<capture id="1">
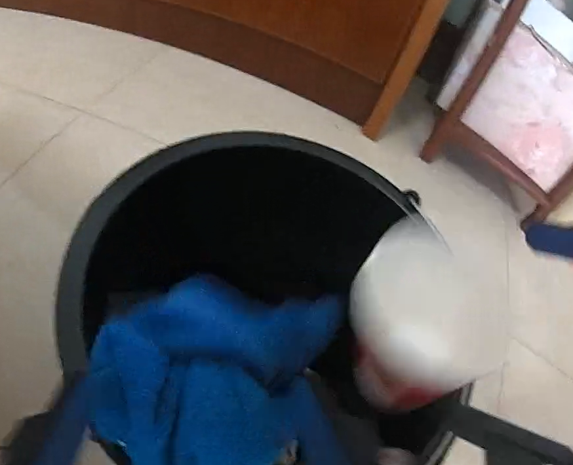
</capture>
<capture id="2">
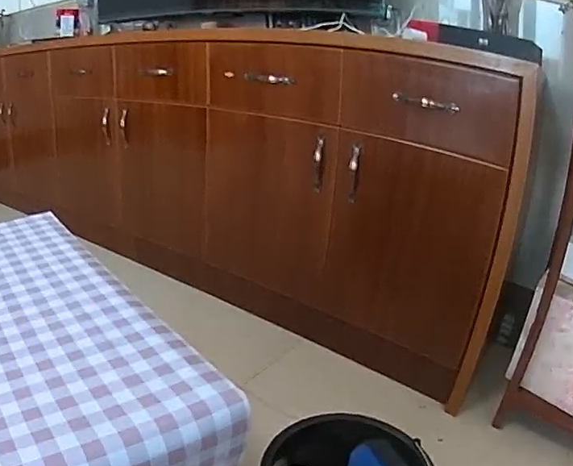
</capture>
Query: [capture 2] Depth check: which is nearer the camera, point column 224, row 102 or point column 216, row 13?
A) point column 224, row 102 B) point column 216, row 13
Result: A) point column 224, row 102
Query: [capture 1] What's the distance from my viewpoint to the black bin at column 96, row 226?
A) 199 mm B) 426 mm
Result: A) 199 mm
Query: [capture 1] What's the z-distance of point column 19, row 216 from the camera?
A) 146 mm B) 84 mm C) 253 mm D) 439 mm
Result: D) 439 mm
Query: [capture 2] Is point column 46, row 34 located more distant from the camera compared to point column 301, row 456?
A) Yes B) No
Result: A) Yes
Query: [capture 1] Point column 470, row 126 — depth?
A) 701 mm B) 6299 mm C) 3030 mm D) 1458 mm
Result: A) 701 mm
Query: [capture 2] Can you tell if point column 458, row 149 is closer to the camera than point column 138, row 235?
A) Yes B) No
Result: A) Yes
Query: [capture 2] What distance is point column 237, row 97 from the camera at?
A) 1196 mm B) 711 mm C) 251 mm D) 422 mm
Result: A) 1196 mm
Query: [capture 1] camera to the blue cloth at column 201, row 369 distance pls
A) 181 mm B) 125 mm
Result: B) 125 mm
